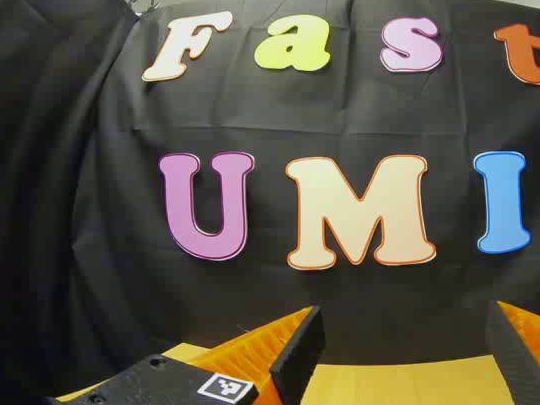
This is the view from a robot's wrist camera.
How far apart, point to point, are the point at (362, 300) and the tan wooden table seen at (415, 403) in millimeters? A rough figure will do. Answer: About 302 millimetres.
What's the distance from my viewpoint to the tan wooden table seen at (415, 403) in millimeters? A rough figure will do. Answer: About 475 millimetres.
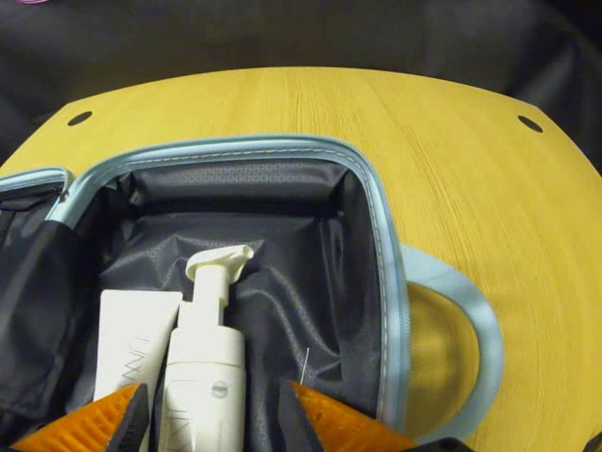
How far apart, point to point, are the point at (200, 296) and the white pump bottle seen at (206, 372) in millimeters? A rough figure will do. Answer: About 55 millimetres.
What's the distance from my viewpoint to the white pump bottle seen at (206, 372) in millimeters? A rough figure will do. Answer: About 131 millimetres.
